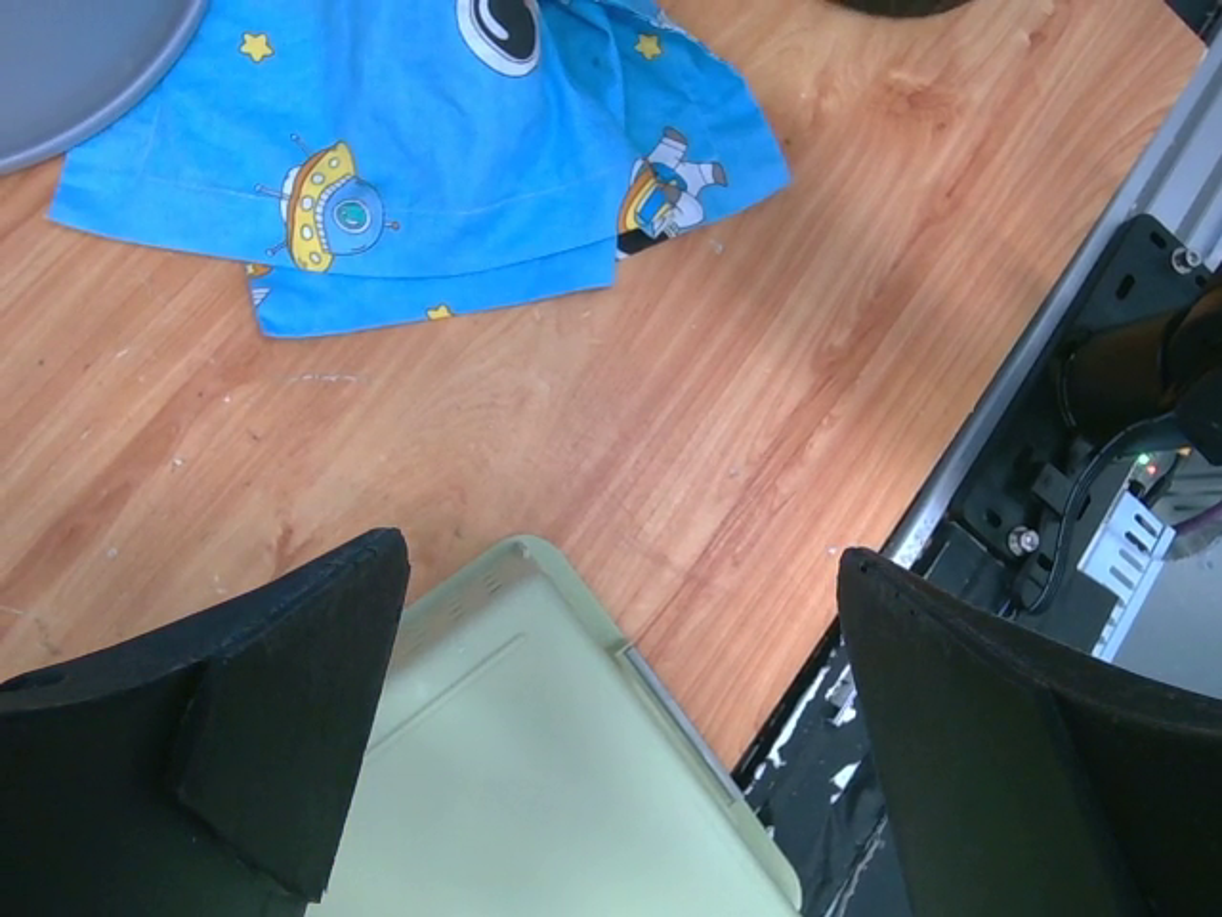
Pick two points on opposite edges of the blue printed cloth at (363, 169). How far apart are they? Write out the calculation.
Actual size ≈ 29.0 cm
Endpoints: (63, 169), (789, 169)
Size in pixels = 789 - 63 = 726 px
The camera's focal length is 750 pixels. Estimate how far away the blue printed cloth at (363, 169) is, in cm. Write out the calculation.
Depth = focal length · actual size / size in pixels = 750 · 29.0 / 726 = 30.0 cm
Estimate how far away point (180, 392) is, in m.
0.282
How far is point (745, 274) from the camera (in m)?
0.339
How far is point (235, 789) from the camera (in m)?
0.086
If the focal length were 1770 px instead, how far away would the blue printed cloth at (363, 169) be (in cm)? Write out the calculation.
Depth = focal length · actual size / size in pixels = 1770 · 29.0 / 726 = 70.7 cm
